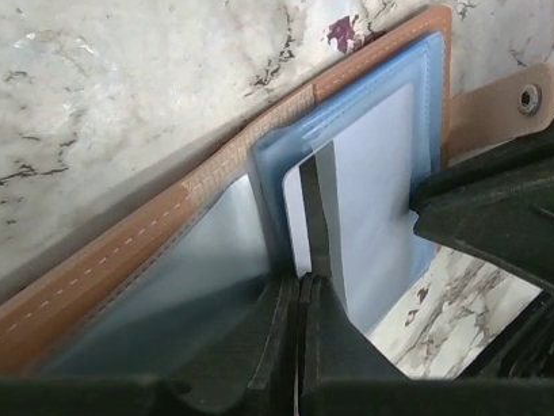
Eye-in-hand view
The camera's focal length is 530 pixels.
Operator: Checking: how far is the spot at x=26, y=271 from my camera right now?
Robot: About 3.9 in.
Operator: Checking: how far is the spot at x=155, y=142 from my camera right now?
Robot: About 4.3 in.
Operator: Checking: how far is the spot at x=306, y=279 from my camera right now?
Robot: About 5.3 in.
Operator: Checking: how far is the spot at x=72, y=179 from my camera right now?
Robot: About 3.9 in.
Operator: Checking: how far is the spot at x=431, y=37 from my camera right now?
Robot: About 6.0 in.
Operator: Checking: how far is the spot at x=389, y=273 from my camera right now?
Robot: About 7.3 in.
